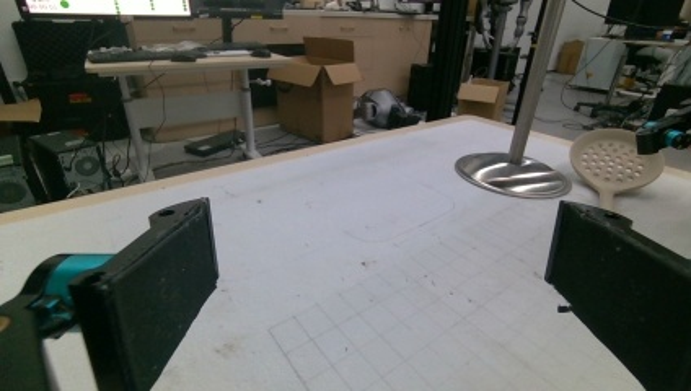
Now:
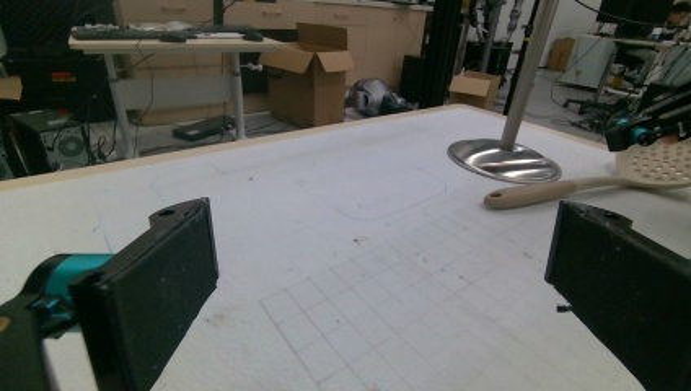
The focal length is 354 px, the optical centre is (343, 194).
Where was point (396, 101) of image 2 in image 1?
[405, 111]
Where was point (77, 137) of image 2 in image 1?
[93, 157]
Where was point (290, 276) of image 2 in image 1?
[299, 302]
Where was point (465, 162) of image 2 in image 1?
[472, 177]
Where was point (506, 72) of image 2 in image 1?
[514, 77]
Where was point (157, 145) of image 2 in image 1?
[169, 161]
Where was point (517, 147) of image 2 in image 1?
[525, 160]
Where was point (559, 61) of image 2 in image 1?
[569, 64]
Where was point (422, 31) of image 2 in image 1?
[429, 40]
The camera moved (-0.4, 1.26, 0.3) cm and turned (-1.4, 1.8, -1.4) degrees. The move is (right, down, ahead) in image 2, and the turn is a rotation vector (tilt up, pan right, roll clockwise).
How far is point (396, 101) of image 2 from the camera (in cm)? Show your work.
Same point in image 1: (405, 111)
Lens distortion: small
Without the rotation = (405, 111) rotated by (1.4, -1.8, 1.4) degrees = (396, 104)
Parallax in y = 104 − 101 = 3 px, too small to triangulate
Depth ≈ 249.5 cm
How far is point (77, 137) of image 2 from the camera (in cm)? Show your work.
Same point in image 1: (93, 157)
Lens distortion: small
Without the rotation = (93, 157) rotated by (1.4, -1.8, 1.4) degrees = (76, 141)
Parallax in y = 141 − 137 = 4 px, too small to triangulate
Depth ≈ 135.1 cm
